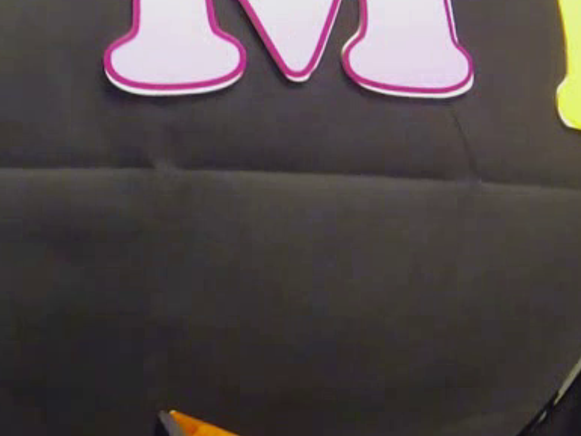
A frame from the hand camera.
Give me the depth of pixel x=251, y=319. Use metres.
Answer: 0.47 metres
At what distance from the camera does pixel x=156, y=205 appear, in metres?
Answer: 0.41 metres
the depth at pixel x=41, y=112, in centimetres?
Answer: 36 centimetres
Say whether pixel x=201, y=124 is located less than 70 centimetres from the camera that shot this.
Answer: yes
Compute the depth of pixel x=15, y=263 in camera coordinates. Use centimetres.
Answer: 39 centimetres
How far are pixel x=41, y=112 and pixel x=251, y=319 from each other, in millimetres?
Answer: 290 millimetres
